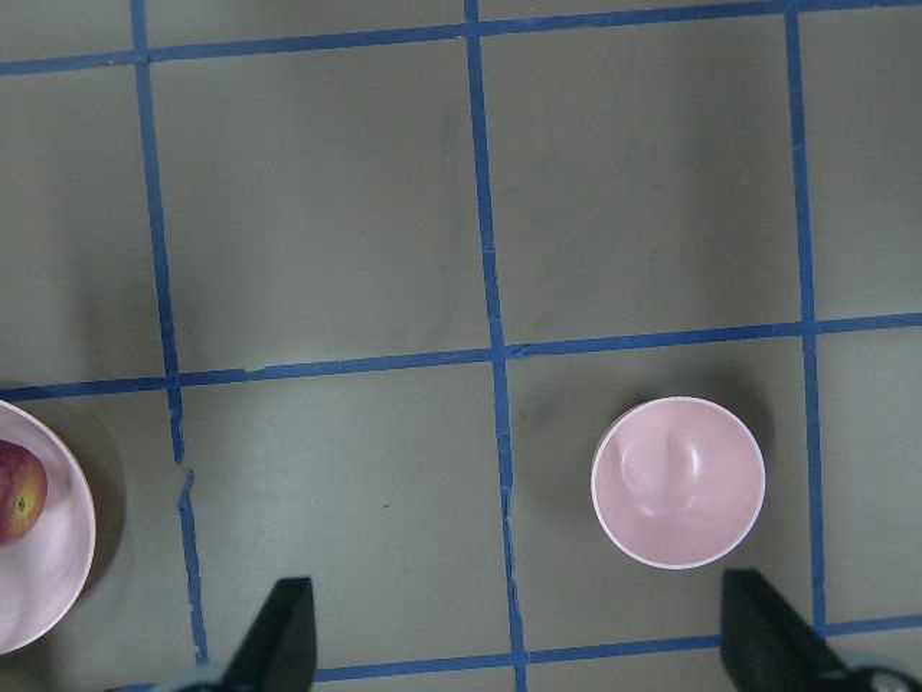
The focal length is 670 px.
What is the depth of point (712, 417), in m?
0.480
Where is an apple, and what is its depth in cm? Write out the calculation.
Location: (23, 479)
Opposite edges: (23, 449), (23, 535)
Span in pixels = 535 - 449 = 86 px
Actual span ~ 5.9 cm
Distance from the camera = focal length * actual span / span in pixels = 670 * 5.9 / 86 = 46.0 cm
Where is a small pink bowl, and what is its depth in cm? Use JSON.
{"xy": [677, 467], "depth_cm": 50.9}
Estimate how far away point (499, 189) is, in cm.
49.9
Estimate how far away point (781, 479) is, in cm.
51.5
